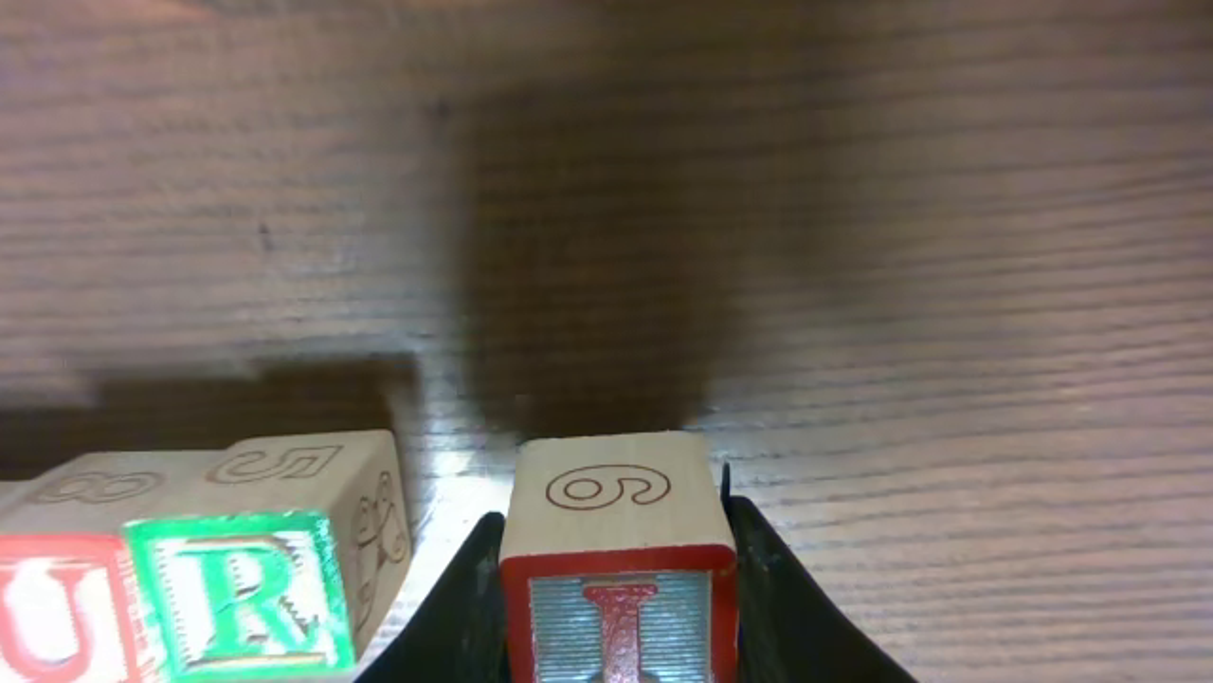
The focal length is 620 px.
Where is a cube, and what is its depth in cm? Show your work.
Pixel: (616, 543)
Edges: (501, 557), (736, 557)
Apparent size = 736 - 501 = 235 px
Physical size ~ 2.9 cm
Distance from the camera = focal length * physical size / apparent size = 620 * 2.9 / 235 = 7.7 cm
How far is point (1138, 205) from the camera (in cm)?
10.9
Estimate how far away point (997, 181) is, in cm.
10.7
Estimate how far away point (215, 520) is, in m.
0.086
